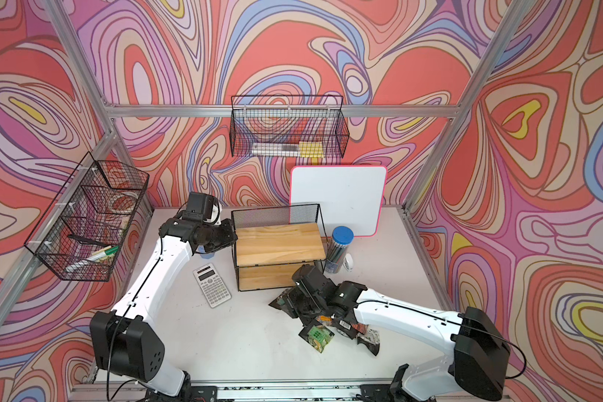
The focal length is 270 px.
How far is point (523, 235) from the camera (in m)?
0.701
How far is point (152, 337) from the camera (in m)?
0.440
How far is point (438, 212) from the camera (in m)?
1.052
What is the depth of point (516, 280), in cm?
72.4
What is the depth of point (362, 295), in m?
0.570
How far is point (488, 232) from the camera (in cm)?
81.2
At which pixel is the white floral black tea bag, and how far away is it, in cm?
(371, 339), 84.9 cm
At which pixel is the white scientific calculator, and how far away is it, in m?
(214, 290), 0.950 m
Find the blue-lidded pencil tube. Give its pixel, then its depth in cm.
(341, 236), 87.0 cm
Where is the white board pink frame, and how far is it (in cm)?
(352, 197), 99.2 cm
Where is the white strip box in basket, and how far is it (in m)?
(262, 149), 0.829 m
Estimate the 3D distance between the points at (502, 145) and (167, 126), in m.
1.050
